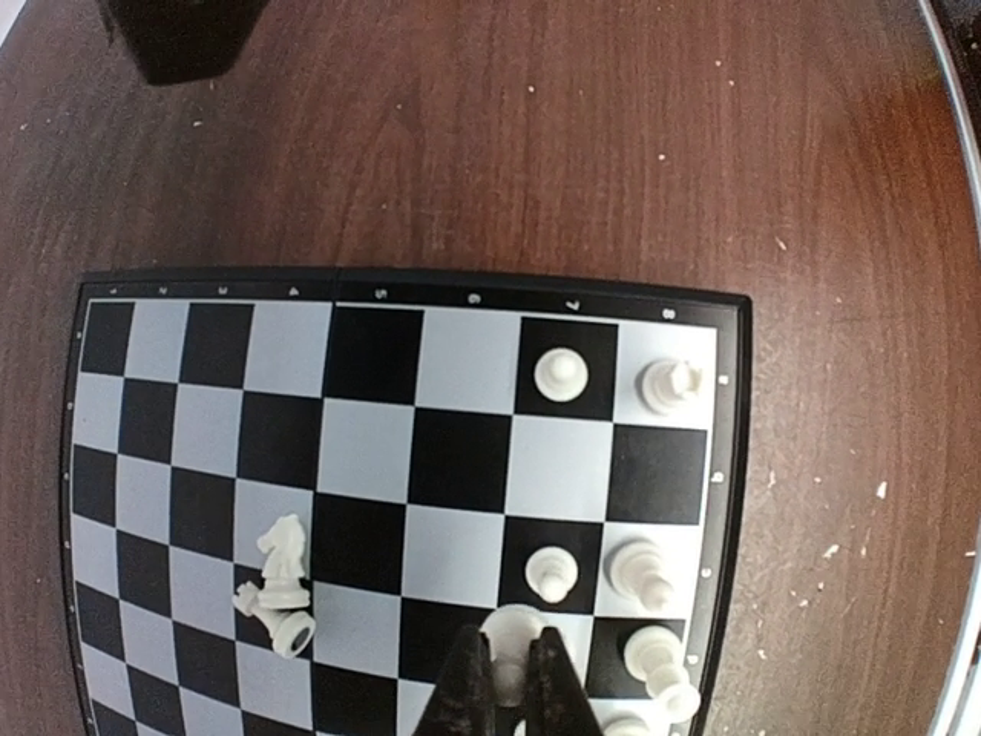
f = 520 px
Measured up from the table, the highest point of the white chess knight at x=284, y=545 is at 33 mm.
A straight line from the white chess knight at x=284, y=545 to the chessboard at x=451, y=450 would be 65 mm long.
